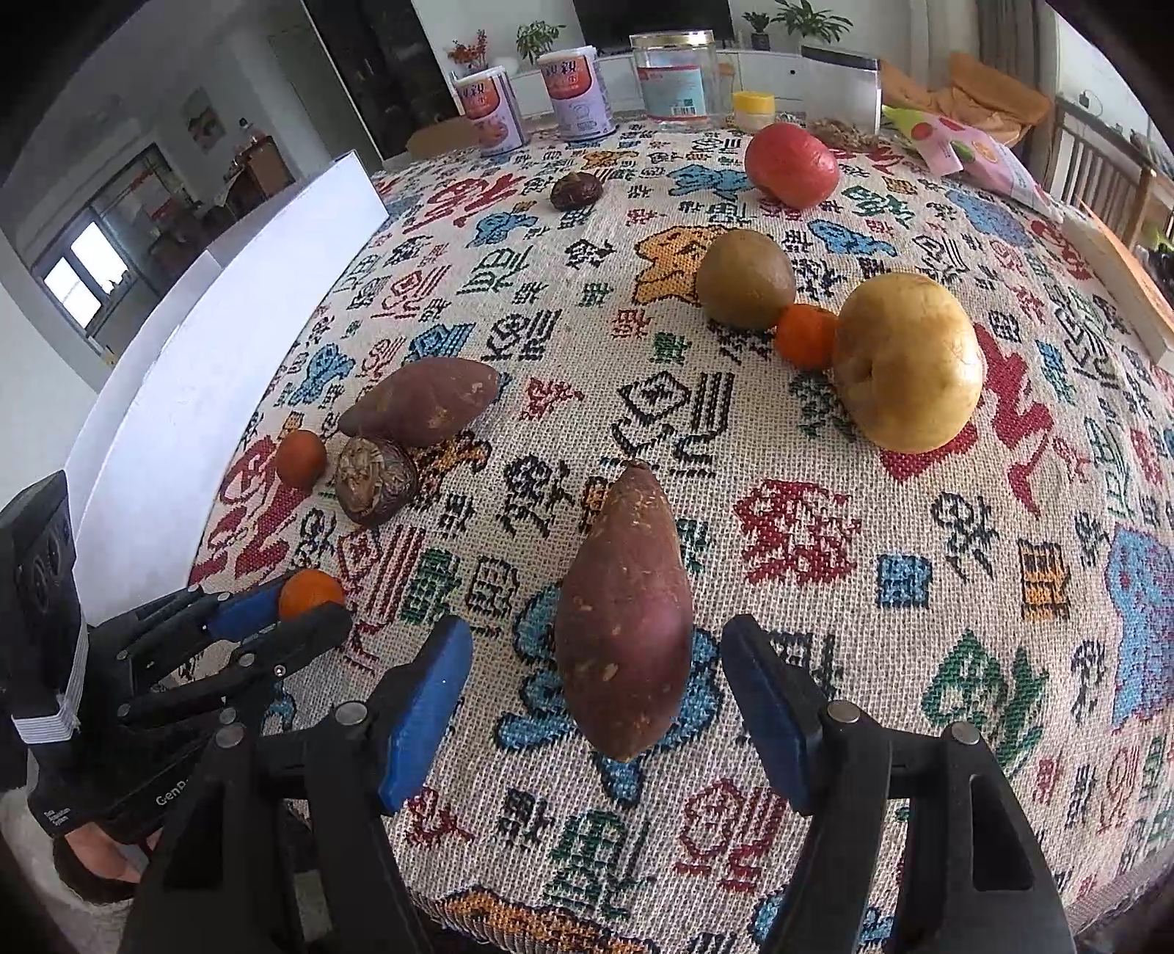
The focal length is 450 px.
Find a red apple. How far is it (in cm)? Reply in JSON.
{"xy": [791, 166], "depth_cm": 20.7}
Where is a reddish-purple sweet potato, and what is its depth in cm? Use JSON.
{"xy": [624, 609], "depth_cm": 11.3}
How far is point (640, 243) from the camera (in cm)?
25.1
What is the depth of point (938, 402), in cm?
11.3
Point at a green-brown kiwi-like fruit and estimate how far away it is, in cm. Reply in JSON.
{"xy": [745, 279], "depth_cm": 17.0}
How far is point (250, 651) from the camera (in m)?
0.121
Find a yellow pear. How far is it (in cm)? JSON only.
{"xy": [906, 362], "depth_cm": 11.4}
